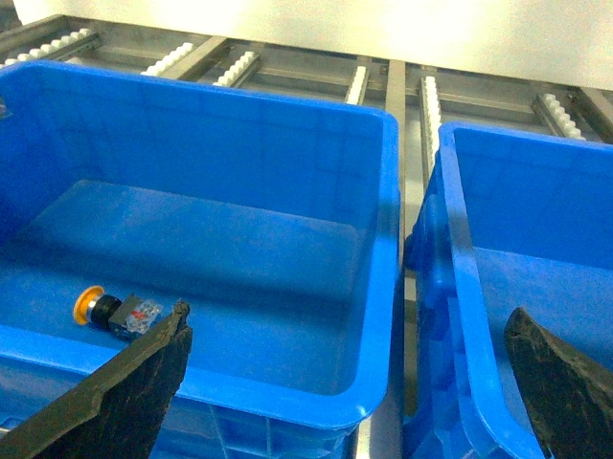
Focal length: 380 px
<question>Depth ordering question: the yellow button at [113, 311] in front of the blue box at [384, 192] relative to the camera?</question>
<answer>No</answer>
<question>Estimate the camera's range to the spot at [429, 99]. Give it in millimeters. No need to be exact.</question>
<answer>832 mm</answer>
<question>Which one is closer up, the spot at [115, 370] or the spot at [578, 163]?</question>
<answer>The spot at [115, 370]</answer>
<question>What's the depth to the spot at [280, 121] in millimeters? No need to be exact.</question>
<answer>410 mm</answer>
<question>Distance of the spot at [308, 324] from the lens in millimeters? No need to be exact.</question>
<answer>393 mm</answer>
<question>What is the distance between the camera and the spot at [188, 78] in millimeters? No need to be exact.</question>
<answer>815 mm</answer>
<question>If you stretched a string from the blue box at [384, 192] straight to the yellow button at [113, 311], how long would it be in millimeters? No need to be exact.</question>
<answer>270 mm</answer>
